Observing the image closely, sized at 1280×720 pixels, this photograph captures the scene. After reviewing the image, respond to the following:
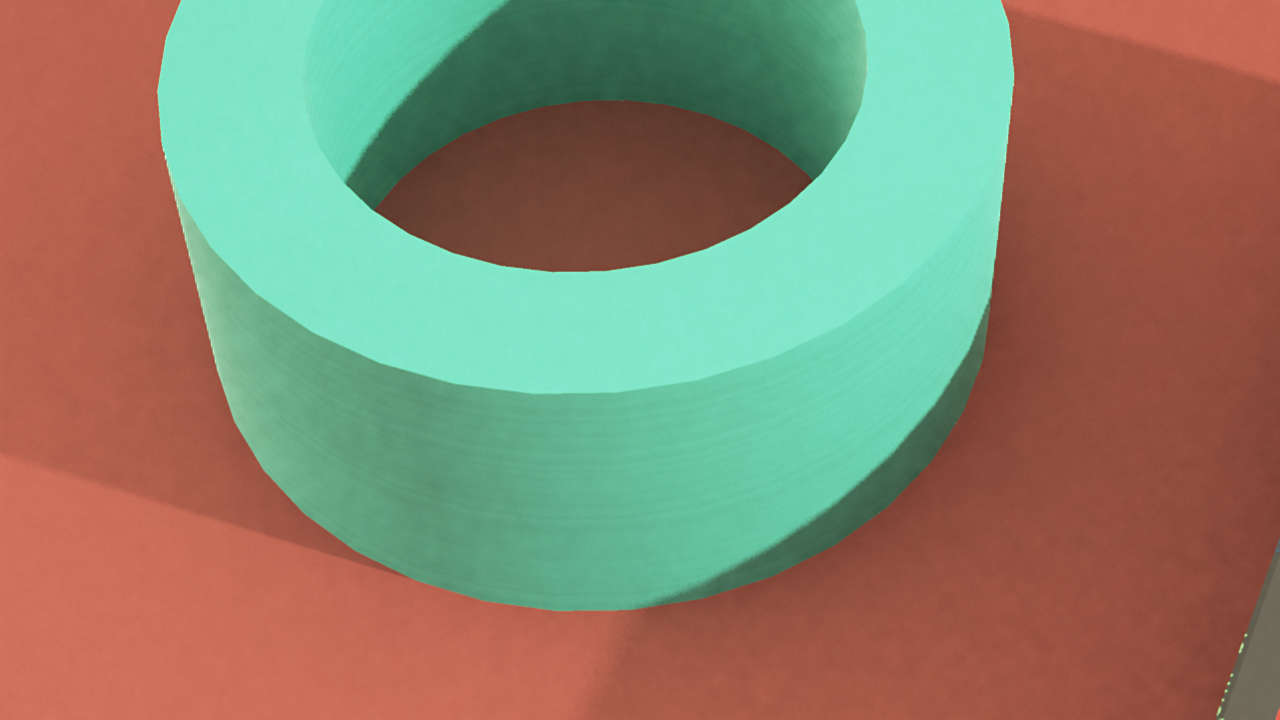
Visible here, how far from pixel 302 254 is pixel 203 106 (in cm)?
3.0

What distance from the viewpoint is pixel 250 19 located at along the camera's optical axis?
380mm

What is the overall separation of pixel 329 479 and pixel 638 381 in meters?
0.055

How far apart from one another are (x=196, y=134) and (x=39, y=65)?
8.7cm

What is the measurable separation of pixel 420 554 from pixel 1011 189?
0.363 ft

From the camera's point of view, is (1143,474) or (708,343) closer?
(708,343)

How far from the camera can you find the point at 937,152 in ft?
1.182

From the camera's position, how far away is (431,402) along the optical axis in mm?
344

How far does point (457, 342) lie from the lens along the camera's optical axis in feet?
1.126

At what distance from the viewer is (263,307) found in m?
0.350

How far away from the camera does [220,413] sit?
1.307 ft

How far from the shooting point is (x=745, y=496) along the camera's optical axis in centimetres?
36.1

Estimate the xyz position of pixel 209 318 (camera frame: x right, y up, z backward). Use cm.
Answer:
(-5.9, 0.6, -37.9)

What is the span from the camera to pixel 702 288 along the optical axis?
0.347 meters

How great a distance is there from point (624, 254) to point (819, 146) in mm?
33

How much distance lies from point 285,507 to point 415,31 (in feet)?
0.241

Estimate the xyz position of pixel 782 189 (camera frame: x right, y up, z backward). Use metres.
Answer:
(0.022, 0.026, -0.422)

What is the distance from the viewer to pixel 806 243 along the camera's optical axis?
35.1 centimetres

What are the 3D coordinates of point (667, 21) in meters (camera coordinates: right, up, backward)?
(0.004, 0.051, -0.419)
